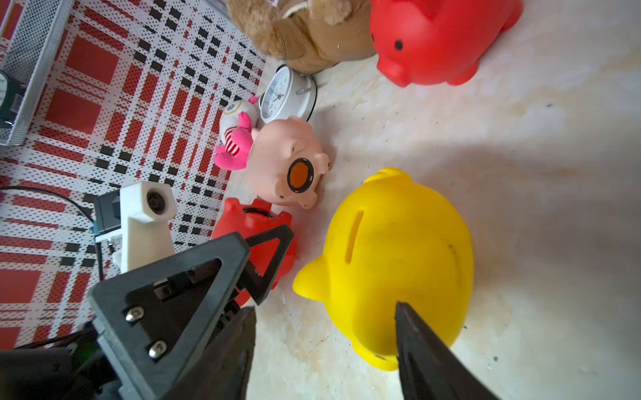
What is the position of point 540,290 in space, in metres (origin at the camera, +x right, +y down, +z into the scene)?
(0.140, 0.057, 0.144)

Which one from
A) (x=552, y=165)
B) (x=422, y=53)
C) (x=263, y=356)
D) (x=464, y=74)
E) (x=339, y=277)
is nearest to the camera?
(x=339, y=277)

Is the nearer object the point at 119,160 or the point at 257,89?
the point at 119,160

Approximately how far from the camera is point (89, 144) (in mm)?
521

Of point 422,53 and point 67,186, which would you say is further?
point 67,186

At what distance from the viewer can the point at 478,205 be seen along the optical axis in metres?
0.18

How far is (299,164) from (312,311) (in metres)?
0.18

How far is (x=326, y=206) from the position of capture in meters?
0.32

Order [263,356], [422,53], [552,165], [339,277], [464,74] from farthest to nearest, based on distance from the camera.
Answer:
[263,356]
[464,74]
[422,53]
[552,165]
[339,277]

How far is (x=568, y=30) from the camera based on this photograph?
0.17 metres

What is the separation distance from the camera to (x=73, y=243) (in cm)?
52.0

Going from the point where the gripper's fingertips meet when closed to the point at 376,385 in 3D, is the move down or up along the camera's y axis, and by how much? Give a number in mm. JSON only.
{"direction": "down", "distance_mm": 109}

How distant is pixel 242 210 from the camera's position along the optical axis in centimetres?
29.1

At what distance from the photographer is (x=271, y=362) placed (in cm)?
31.4

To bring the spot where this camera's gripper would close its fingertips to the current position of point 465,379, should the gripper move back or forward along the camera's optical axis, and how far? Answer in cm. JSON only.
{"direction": "back", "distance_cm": 3.4}

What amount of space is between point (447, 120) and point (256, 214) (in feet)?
0.79

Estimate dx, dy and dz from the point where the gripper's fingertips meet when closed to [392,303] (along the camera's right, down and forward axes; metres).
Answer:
(0.032, -0.004, 0.010)

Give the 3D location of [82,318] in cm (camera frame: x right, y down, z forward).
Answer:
(-58.2, 27.6, 54.5)

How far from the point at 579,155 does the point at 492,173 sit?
4.7 cm

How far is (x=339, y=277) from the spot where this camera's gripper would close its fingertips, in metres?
0.03

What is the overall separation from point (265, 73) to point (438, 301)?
0.72 metres

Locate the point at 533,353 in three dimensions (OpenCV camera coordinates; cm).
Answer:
(13.1, 9.1, 13.9)

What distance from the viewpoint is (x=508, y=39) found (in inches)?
7.69

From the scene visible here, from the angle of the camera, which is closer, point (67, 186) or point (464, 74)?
point (464, 74)

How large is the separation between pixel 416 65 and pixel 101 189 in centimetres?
71.5

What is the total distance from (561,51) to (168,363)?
12.49 inches

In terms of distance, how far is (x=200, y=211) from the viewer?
26.96 inches
